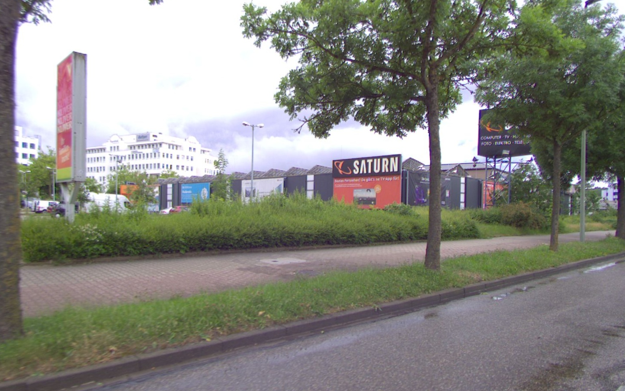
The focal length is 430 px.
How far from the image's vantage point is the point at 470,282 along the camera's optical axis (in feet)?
31.4

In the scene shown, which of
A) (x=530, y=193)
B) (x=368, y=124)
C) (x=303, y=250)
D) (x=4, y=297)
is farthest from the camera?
(x=530, y=193)

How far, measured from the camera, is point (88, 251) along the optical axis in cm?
983

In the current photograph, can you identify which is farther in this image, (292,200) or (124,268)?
(292,200)

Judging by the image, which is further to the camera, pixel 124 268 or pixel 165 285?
pixel 124 268

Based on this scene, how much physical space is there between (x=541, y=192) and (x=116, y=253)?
3383 cm

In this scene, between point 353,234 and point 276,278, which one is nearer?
point 276,278

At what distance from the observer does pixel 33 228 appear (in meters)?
9.38

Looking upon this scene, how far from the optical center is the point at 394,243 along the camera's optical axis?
18.0 metres

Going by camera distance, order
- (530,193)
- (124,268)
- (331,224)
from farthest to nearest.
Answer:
(530,193) → (331,224) → (124,268)

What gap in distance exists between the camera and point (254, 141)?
26.1 meters

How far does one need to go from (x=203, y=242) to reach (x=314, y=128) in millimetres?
4689

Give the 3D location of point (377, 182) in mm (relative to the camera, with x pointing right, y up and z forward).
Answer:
(5731, 1101, 39617)

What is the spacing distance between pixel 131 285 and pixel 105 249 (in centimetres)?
320

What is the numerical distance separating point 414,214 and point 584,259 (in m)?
7.07

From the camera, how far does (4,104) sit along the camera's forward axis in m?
3.89

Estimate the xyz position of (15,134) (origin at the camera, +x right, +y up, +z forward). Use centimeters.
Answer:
(-294, 59, 400)

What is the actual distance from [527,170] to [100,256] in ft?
113

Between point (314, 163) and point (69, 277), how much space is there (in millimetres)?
39904

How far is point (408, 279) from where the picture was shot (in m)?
8.54

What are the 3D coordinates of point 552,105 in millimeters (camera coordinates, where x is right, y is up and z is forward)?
(8382, 3036, 16215)

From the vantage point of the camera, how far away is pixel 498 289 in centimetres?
1002

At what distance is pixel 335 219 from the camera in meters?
16.6
